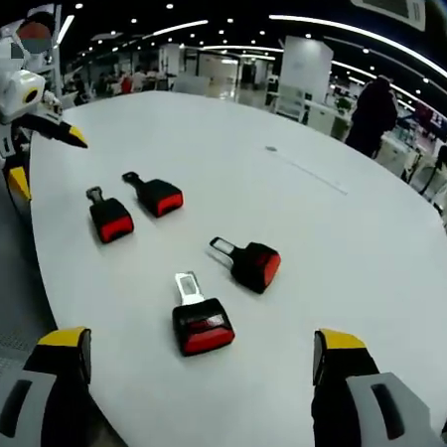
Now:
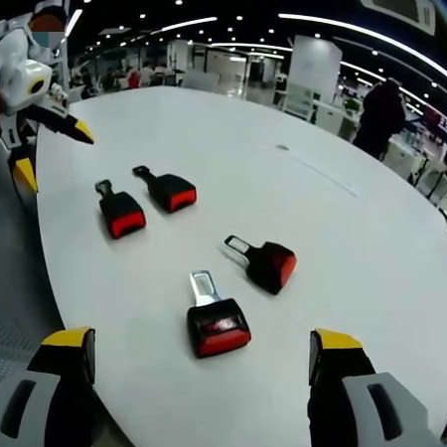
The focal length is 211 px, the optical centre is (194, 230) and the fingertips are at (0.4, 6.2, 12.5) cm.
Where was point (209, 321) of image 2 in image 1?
[194, 319]
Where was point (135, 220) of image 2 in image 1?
[123, 224]
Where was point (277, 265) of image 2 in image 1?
[261, 265]
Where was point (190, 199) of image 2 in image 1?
[176, 203]
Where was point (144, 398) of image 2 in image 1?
[135, 397]
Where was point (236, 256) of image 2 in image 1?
[221, 257]
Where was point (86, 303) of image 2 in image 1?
[80, 305]
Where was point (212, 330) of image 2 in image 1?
[196, 328]
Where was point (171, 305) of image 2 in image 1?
[158, 305]
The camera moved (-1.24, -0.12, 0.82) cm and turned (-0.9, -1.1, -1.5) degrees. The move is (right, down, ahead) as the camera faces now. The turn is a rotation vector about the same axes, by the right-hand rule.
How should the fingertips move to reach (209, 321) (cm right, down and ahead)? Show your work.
Match in image 1: (194, 319)
Lens distortion: too large to triangulate
Estimated depth ≈ 17.0 cm
Right of the camera ≈ 1.3 cm
Down from the camera ≈ 7.8 cm
From the fingertips = (right, down, depth) − fingertips = (1.3, 7.8, 17.0) − (0.4, 6.2, 12.5) = (0.9, 1.6, 4.5) cm
Between the fingers? no
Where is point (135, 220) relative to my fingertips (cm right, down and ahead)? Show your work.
Match in image 1: (123, 224)
Lens distortion: small
With the camera's turn undone = (123, 224) rotated by (0.9, 1.1, 1.5) degrees = (128, 219)
Shift in x = 128 − 135 = -7 px, too small to triangulate
Estimated depth ≈ 26.8 cm
Right of the camera ≈ -7.7 cm
Down from the camera ≈ -1.3 cm
From the fingertips = (right, down, depth) − fingertips = (-7.7, -1.3, 26.8) − (0.4, 6.2, 12.5) = (-8.1, -7.5, 14.3) cm
Between the fingers? no
